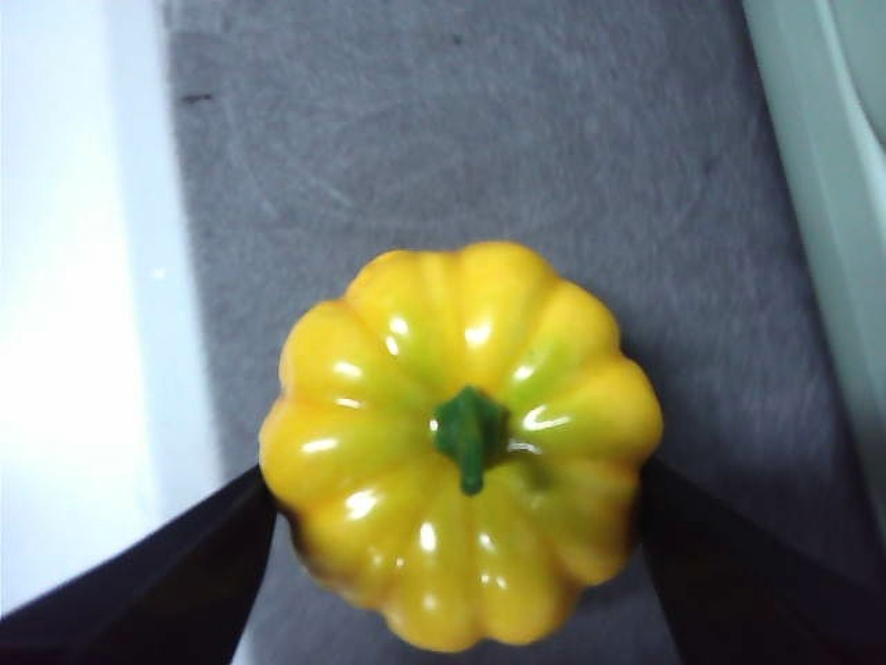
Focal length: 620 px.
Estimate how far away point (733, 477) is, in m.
0.15
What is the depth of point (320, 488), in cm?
9.9
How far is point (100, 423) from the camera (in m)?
0.17
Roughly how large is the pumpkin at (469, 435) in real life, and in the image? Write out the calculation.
True size ≈ 6.7 cm
Endpoints: (317, 576), (607, 309)
Size in pixels = √((607 - 317)² + (576 - 309)²) = 394 px
